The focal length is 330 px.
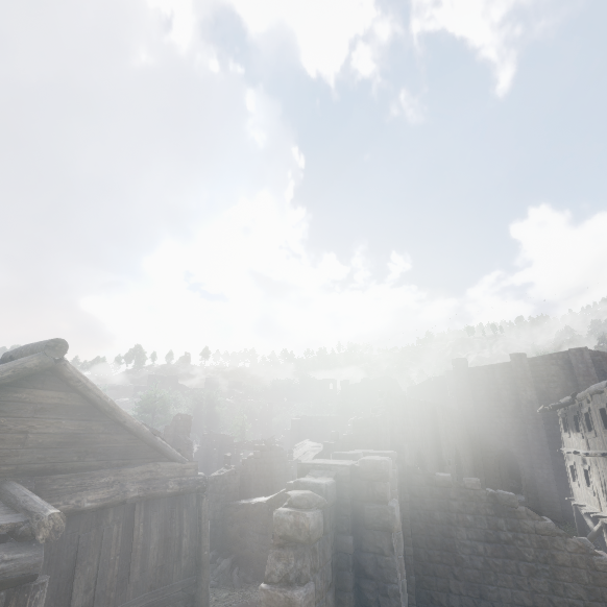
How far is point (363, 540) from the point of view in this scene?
711cm

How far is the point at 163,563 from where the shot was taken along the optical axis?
853 cm

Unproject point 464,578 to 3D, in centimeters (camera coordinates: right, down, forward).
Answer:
(651, 1114, 1299)

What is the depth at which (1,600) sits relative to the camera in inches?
238

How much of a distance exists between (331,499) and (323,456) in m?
9.79

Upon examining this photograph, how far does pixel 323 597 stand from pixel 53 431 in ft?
21.7

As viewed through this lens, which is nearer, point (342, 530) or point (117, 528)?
point (342, 530)

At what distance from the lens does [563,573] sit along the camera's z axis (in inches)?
470

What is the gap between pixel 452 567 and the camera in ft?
43.5

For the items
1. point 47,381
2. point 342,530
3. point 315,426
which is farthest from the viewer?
point 315,426

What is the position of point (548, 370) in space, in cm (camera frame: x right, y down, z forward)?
(2079, 583, 2751)

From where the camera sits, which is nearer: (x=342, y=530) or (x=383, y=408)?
(x=342, y=530)

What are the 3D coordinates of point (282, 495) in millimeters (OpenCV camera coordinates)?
(-1054, 9817, 16708)

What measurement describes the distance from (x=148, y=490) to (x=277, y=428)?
71.6m

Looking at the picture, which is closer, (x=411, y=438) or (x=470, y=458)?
(x=411, y=438)

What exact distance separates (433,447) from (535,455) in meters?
11.9

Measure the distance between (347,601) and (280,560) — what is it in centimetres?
231

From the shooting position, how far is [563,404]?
18.2m

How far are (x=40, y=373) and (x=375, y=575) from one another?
8.40m

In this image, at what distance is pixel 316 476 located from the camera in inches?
295

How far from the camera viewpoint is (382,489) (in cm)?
734

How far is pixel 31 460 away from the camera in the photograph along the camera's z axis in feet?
23.5

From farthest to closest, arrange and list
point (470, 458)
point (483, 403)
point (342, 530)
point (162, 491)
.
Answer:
point (483, 403)
point (470, 458)
point (162, 491)
point (342, 530)
